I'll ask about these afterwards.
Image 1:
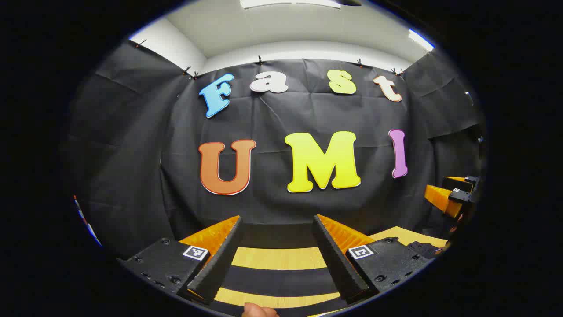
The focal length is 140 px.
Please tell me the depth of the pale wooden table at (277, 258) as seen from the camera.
In camera coordinates, the pale wooden table at (277, 258) has a depth of 41.8cm.
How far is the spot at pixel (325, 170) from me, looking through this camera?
In this image, the depth of the spot at pixel (325, 170) is roughly 67.7cm.
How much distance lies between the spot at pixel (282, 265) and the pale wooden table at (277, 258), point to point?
The direct distance between the spot at pixel (282, 265) and the pale wooden table at (277, 258) works out to 5.7cm.
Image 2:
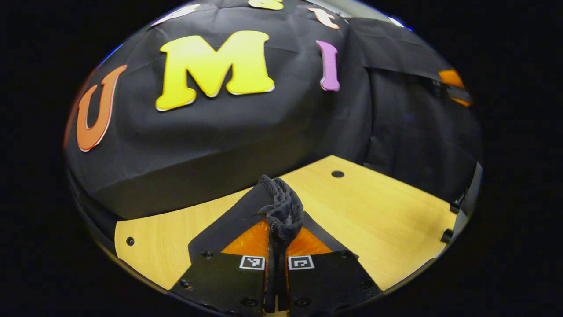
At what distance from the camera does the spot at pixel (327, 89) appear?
The depth of the spot at pixel (327, 89) is 46.1cm.
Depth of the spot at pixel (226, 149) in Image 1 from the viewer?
The spot at pixel (226, 149) in Image 1 sits 75.1cm from the camera.
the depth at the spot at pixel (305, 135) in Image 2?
Along the camera's viewing axis, the spot at pixel (305, 135) in Image 2 is 50.5cm out.
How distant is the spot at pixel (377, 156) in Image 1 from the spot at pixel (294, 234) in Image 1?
From the spot at pixel (294, 234) in Image 1 to the spot at pixel (377, 156) in Image 1 it is 65.1cm.
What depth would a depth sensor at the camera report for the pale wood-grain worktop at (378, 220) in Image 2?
The camera is separated from the pale wood-grain worktop at (378, 220) in Image 2 by 25.0cm.
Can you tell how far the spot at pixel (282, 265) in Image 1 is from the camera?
The camera depth at the spot at pixel (282, 265) in Image 1 is 36.6cm.
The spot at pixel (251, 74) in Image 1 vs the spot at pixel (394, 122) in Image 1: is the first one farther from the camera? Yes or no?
Yes
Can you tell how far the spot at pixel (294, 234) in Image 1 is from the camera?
The camera is separated from the spot at pixel (294, 234) in Image 1 by 62.3cm.
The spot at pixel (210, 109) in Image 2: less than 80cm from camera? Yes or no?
Yes
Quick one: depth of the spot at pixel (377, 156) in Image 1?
Along the camera's viewing axis, the spot at pixel (377, 156) in Image 1 is 64.7cm out.
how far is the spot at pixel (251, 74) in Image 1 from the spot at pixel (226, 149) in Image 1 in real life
The Euclidean distance from the spot at pixel (226, 149) in Image 1 to the spot at pixel (251, 74) in Image 1 measures 72.6cm.
